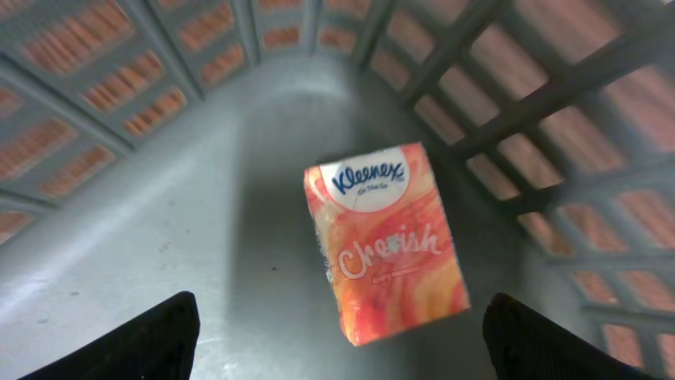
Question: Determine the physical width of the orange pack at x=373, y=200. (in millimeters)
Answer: It measures about 52 mm.

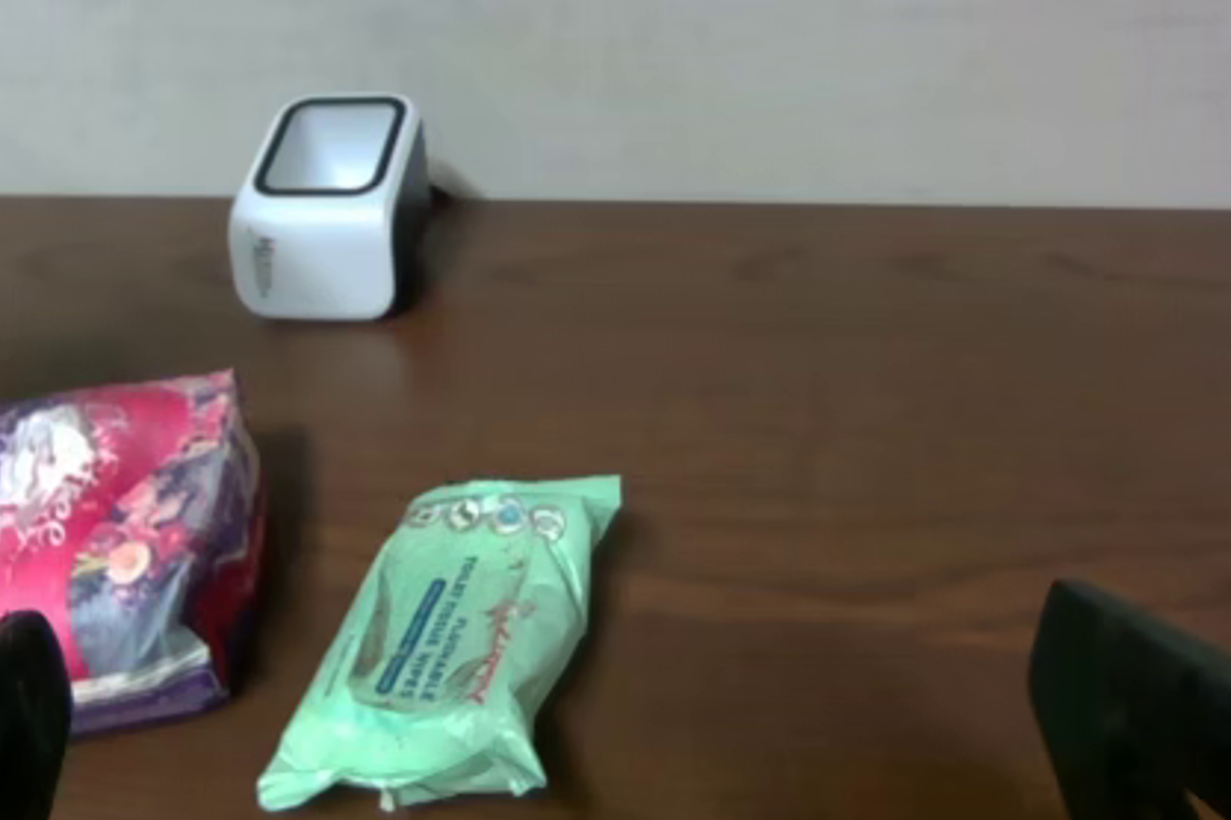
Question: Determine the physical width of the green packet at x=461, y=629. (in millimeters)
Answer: It measures about 65 mm.

